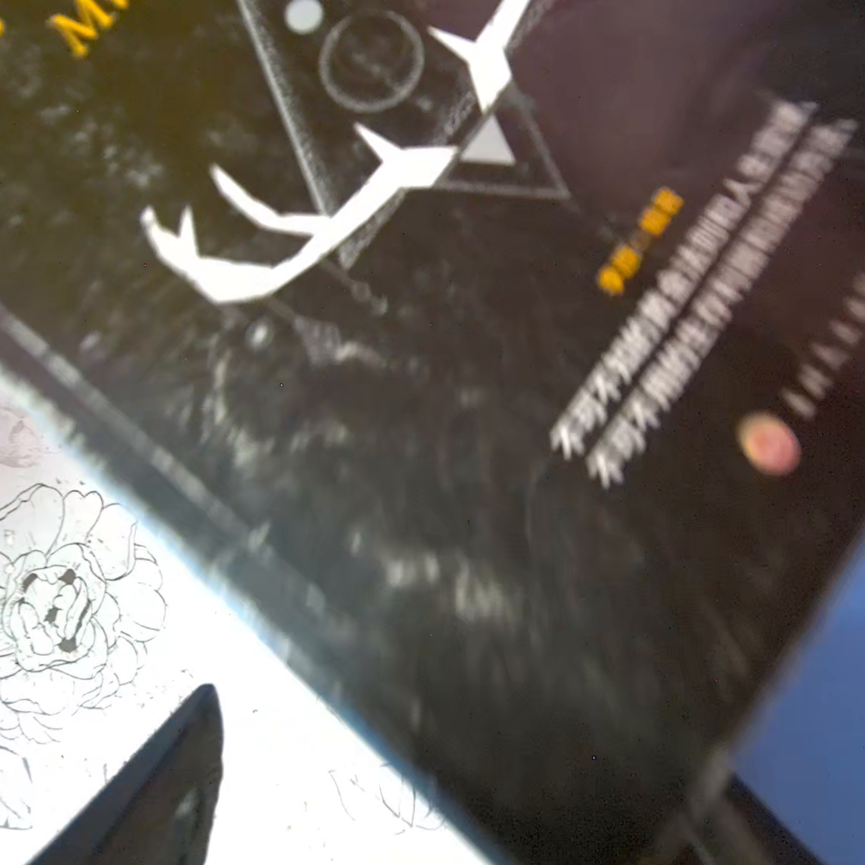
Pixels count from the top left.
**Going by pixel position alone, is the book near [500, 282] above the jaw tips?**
Yes

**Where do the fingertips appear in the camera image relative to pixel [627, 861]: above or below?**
Above

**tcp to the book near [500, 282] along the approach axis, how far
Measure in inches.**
0.6in

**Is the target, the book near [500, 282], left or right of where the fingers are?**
Right

